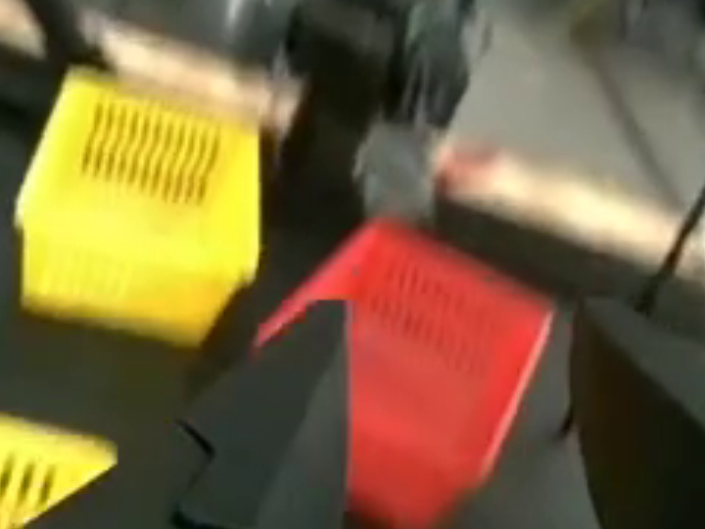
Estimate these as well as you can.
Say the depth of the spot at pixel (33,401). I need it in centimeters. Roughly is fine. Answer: 43 centimeters.
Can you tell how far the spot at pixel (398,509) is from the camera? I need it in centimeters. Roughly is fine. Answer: 44 centimeters.
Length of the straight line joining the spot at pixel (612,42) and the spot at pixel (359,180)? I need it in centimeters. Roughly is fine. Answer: 388 centimeters.
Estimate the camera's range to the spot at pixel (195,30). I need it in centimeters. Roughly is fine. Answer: 238 centimeters.
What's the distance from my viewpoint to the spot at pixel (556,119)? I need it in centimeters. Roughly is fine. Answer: 329 centimeters.
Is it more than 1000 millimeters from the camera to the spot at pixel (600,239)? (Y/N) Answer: N.
